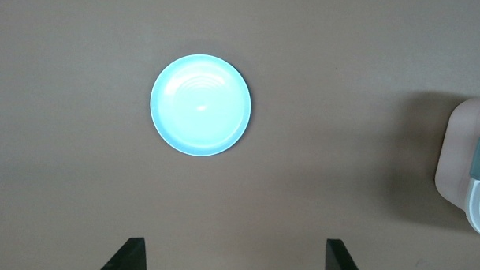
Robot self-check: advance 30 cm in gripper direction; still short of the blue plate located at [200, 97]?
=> yep
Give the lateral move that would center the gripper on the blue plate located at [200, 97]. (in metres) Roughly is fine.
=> left by 0.09 m
